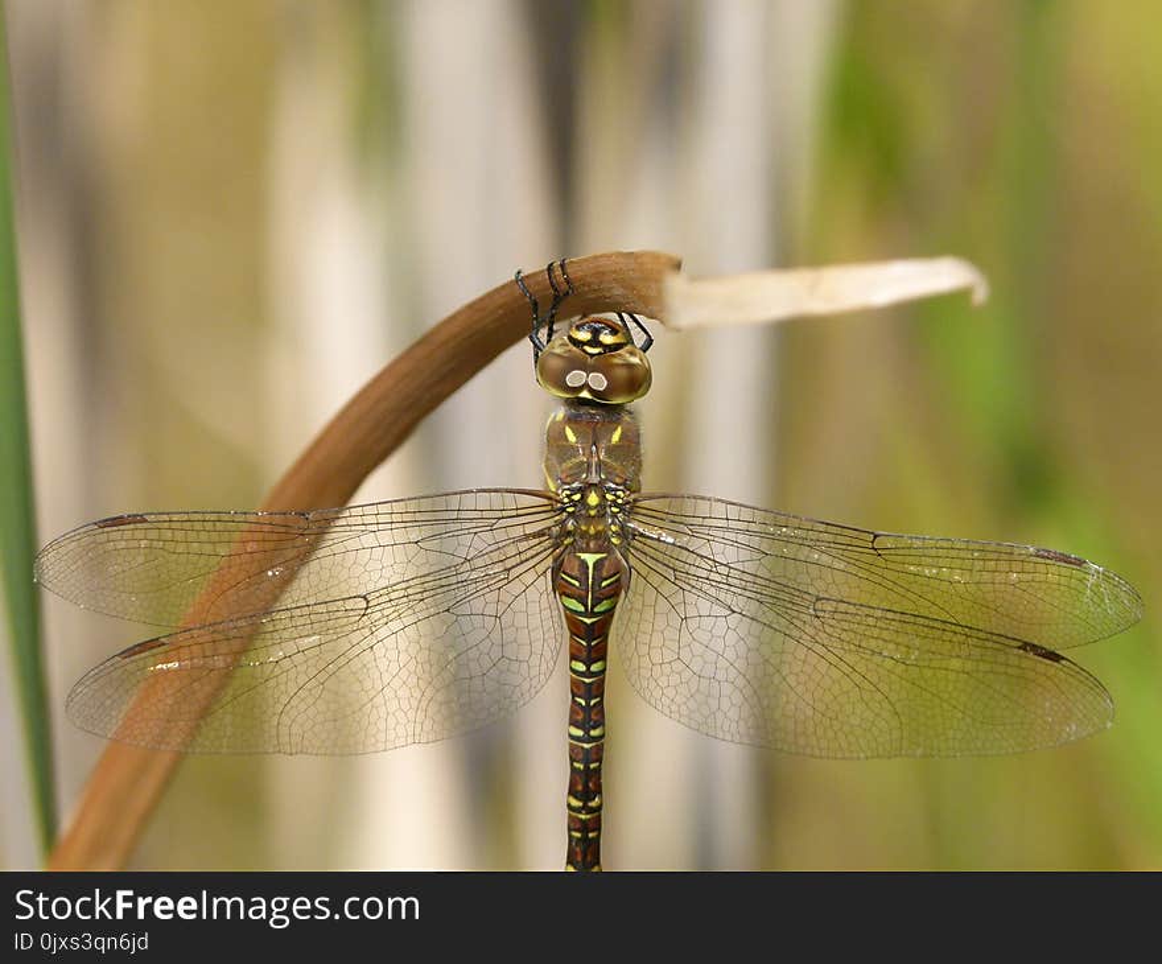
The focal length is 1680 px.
Give me the depth of the dragonfly.
A. 8.2 cm
B. 14.9 cm
Answer: B. 14.9 cm
i need the depth for the surface at (x=1145, y=363)
A. 40.2 cm
B. 20.1 cm
C. 10.0 cm
D. 5.0 cm
Answer: B. 20.1 cm
Determine whether the brown stem at (x=340, y=478) is positioned at a distance of less than 30 cm from the camera.
A. No
B. Yes
Answer: B. Yes
Distance, the brown stem at (x=340, y=478) to the dragonfly at (x=582, y=584)?
A. 4.1 cm
B. 2.4 cm
Answer: A. 4.1 cm
Estimate the true distance between the surface at (x=436, y=812) and the surface at (x=421, y=254).
A. 8.4 cm
B. 21.9 cm
C. 5.2 cm
D. 13.6 cm
Answer: C. 5.2 cm
I need to know if the surface at (x=762, y=650) is closer than 34 cm to the camera.
A. No
B. Yes
Answer: B. Yes
Please estimate how far the surface at (x=762, y=650) lies from the surface at (x=1145, y=363).
A. 4.0 cm
B. 31.3 cm
C. 15.8 cm
D. 7.9 cm
Answer: D. 7.9 cm
How far does the camera sit from the surface at (x=436, y=812)?
A. 15.8 cm
B. 4.7 cm
C. 8.7 cm
Answer: A. 15.8 cm
